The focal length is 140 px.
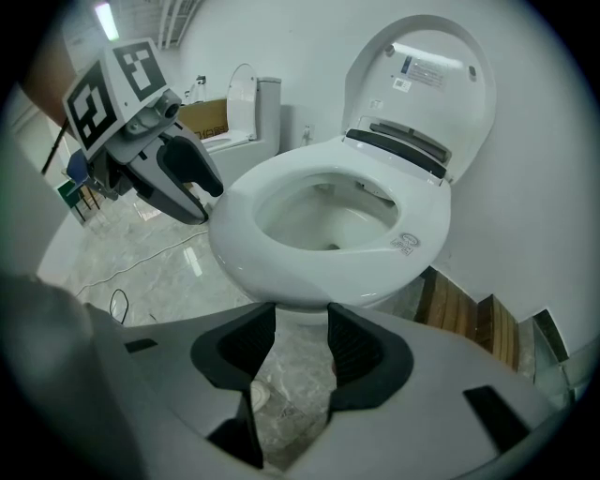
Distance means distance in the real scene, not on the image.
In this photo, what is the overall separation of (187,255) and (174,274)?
11.6 cm

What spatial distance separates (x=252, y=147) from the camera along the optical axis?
2.164 ft

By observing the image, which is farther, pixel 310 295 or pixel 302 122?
pixel 302 122

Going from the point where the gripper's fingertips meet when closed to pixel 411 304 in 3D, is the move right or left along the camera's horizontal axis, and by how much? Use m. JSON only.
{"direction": "right", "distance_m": 0.491}

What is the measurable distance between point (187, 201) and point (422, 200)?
0.310m

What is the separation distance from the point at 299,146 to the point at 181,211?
837 mm

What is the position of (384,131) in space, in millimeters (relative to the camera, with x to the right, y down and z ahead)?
(282, -356, 374)

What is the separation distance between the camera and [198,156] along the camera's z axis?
5.75 inches

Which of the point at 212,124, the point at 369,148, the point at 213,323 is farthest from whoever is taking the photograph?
the point at 212,124

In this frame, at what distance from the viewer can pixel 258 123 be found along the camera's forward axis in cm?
60.2

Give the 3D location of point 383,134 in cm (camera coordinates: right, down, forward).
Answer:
(26.9, -33.4, 36.5)

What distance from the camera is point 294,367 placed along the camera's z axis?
363 millimetres

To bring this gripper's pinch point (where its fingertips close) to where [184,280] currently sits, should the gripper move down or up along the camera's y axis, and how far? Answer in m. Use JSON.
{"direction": "down", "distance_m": 0.150}

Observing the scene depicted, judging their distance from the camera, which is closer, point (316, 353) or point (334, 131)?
point (316, 353)

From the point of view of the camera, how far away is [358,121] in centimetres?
38.2

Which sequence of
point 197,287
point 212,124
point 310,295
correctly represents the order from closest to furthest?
point 310,295 → point 197,287 → point 212,124

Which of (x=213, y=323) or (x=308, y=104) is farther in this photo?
(x=308, y=104)

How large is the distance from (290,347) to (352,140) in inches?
26.82

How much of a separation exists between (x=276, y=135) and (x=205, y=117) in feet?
1.819

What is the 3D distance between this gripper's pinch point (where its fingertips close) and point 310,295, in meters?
0.016

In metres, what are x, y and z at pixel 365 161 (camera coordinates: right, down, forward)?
(0.159, -0.188, 0.312)

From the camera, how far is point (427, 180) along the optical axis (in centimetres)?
25.3

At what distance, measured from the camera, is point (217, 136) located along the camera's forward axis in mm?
734

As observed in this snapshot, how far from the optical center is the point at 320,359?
38.1 centimetres

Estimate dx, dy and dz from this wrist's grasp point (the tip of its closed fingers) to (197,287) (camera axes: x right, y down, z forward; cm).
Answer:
(-44.9, 16.9, 41.6)

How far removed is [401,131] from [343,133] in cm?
19.3

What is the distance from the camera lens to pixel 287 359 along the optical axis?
379 mm
